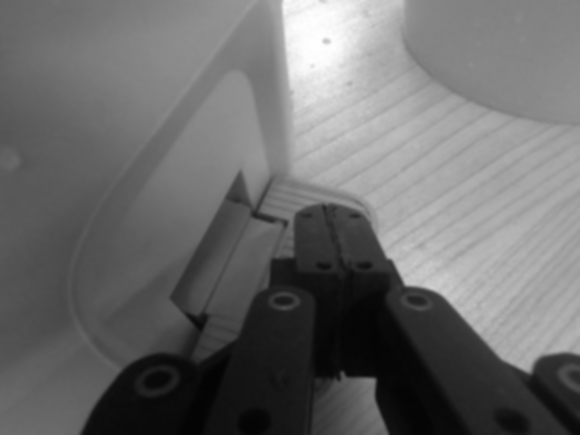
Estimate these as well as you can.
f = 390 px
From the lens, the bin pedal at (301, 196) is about 0.117 meters away.
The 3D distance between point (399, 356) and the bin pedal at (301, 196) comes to 0.063 meters.
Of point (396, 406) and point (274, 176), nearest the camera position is point (396, 406).
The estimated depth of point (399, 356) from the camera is 0.063 meters.
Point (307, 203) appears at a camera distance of 0.114 meters.
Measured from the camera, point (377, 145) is 0.149 meters away.
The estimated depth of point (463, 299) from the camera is 0.114 meters.
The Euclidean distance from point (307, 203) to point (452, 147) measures 0.067 meters.
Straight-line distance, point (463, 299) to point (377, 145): 0.064 meters.
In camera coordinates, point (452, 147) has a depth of 0.145 meters.
